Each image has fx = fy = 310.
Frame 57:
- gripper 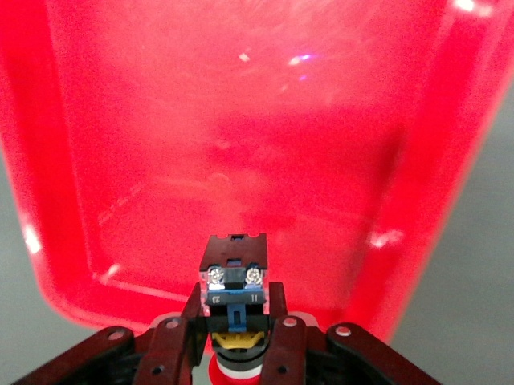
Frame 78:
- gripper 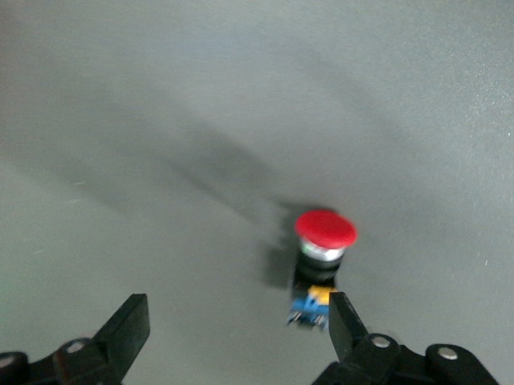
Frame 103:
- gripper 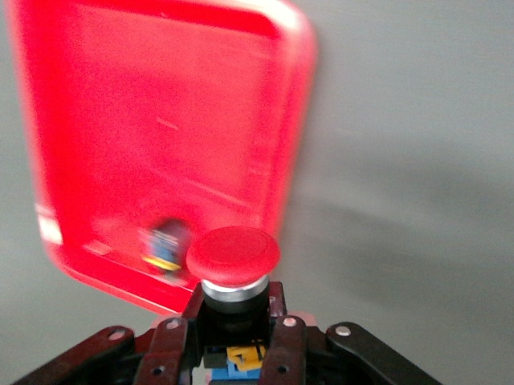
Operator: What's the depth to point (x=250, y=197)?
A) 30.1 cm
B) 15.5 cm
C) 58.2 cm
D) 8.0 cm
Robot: A) 30.1 cm
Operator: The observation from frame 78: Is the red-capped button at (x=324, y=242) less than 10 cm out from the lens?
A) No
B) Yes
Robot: A) No
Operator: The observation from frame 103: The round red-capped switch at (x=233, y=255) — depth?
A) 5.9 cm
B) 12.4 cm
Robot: B) 12.4 cm
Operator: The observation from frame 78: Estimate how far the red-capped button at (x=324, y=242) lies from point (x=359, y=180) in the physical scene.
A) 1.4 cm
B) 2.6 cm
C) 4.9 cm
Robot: C) 4.9 cm
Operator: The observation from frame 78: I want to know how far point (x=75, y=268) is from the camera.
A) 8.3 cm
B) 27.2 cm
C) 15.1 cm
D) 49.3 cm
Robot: B) 27.2 cm
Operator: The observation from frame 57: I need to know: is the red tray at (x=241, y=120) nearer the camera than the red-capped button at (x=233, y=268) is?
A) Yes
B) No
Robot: B) No
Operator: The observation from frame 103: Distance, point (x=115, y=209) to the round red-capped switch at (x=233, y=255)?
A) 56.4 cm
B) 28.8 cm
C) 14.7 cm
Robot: B) 28.8 cm
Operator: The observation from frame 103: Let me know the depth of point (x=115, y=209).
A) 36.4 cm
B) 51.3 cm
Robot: A) 36.4 cm
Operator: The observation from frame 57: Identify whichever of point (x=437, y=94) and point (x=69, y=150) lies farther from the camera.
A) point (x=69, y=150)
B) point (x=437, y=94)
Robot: A) point (x=69, y=150)
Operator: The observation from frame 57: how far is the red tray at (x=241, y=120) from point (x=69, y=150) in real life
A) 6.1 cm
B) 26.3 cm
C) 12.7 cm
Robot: C) 12.7 cm
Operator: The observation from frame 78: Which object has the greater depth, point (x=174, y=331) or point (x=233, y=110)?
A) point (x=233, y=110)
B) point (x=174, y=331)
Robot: B) point (x=174, y=331)
